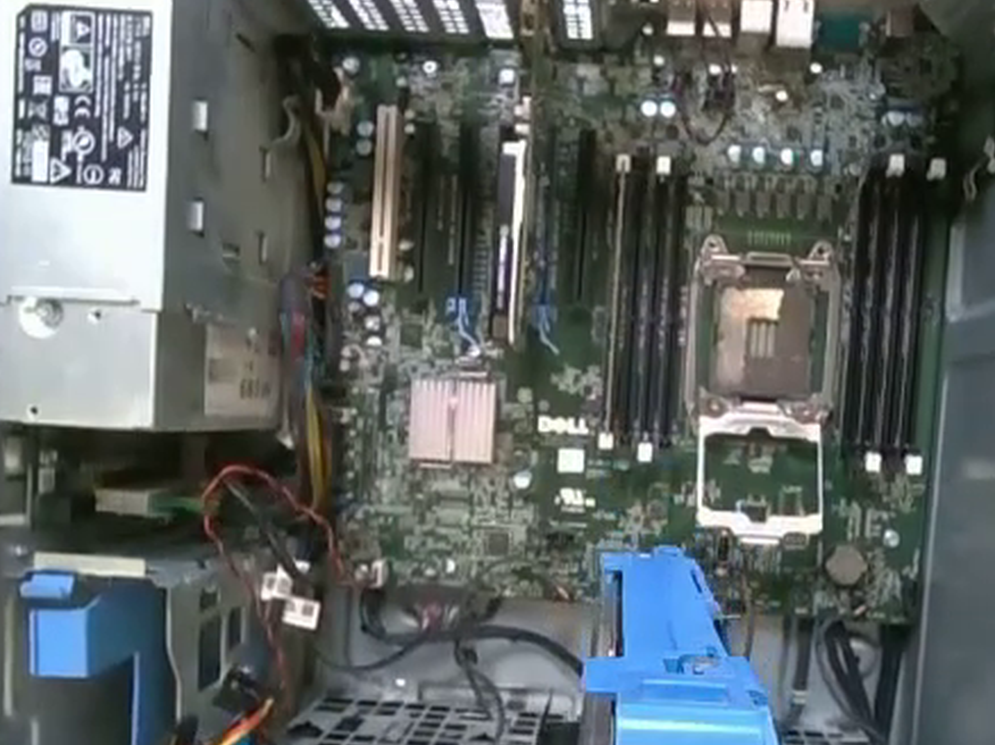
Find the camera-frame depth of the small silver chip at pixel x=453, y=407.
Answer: 0.46 m from the camera.
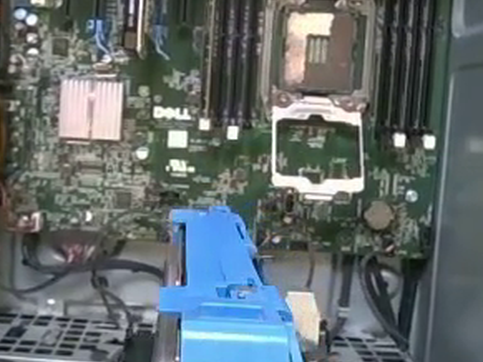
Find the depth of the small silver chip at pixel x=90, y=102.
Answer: 0.46 m from the camera.
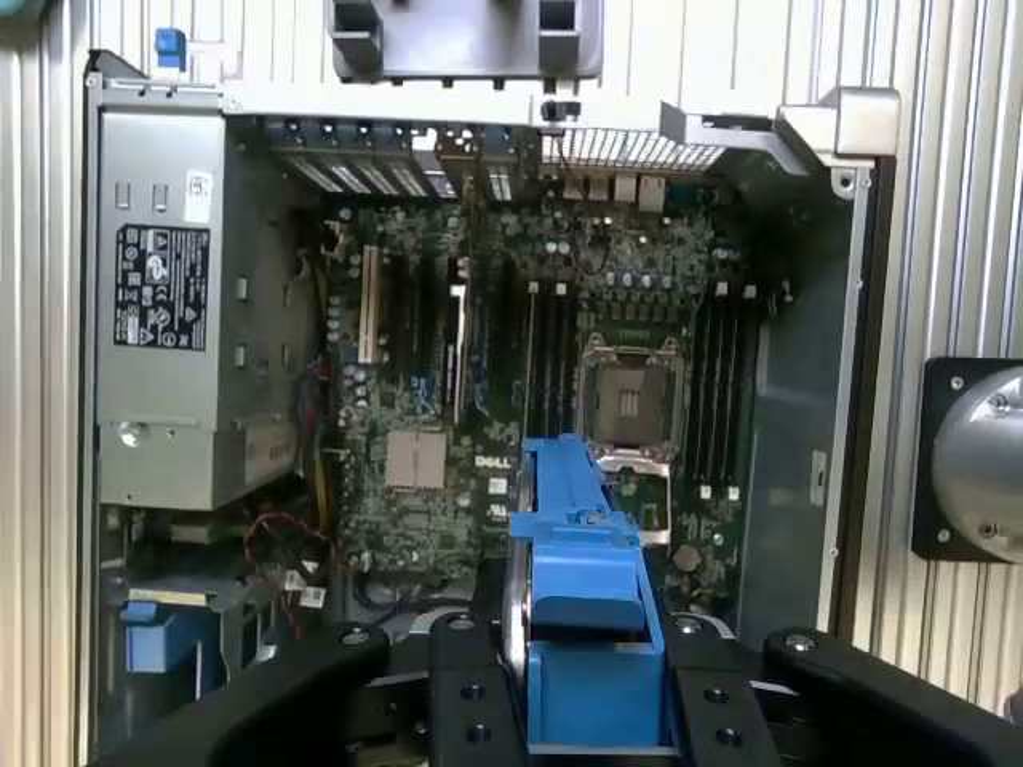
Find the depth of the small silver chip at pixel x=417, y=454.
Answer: 0.48 m from the camera.
